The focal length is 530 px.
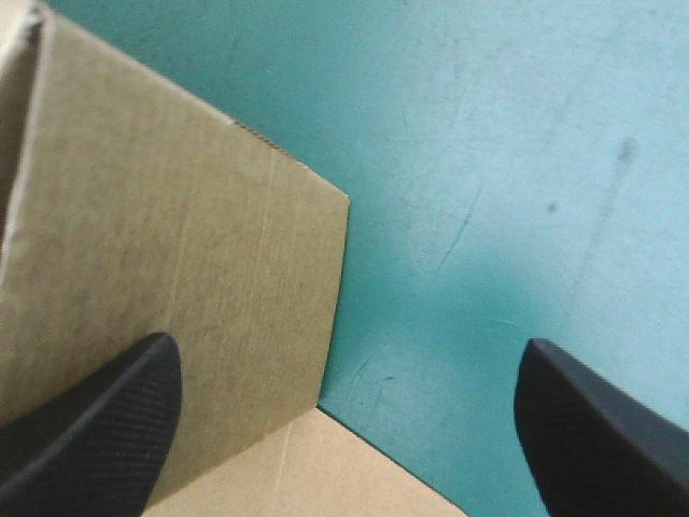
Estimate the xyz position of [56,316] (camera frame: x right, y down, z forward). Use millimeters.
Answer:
(-53, 15, 98)

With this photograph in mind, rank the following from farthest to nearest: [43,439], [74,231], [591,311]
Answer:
[591,311] > [74,231] > [43,439]

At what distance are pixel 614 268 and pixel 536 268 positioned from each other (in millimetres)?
31

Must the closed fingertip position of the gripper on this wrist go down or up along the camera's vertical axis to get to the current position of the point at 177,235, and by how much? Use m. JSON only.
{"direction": "up", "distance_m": 0.032}

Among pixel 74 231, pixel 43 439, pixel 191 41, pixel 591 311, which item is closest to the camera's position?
pixel 43 439

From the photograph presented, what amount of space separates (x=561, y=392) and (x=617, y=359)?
0.149m

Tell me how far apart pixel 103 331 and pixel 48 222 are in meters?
0.027

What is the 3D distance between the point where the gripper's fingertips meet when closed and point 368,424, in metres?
0.142

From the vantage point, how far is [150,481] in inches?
4.21

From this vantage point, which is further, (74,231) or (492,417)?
(492,417)

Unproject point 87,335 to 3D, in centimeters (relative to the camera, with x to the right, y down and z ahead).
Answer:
(-5.0, 2.0, 10.6)

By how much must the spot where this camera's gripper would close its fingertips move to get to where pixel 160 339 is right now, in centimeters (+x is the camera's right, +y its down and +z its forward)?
(-4.0, -1.0, -0.9)

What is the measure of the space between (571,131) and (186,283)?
182mm

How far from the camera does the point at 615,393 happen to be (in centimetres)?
9.5

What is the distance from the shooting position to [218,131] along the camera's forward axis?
13.6 centimetres

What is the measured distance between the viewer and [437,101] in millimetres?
251

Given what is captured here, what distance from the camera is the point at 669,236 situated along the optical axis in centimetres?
22.4

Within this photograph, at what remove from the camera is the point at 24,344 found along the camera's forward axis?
9.3 centimetres

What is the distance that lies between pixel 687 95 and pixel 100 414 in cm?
24.5

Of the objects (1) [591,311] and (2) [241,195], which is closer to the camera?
(2) [241,195]

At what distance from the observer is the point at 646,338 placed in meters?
0.225

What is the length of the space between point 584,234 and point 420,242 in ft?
0.232

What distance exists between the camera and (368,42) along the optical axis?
26.0 centimetres

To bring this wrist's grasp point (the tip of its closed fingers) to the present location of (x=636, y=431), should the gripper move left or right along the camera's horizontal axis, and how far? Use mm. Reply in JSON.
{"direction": "right", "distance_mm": 44}

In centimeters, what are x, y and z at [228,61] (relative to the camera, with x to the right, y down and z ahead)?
(-6.0, -8.9, 27.8)

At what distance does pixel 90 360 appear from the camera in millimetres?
107

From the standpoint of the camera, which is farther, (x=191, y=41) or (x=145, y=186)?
(x=191, y=41)
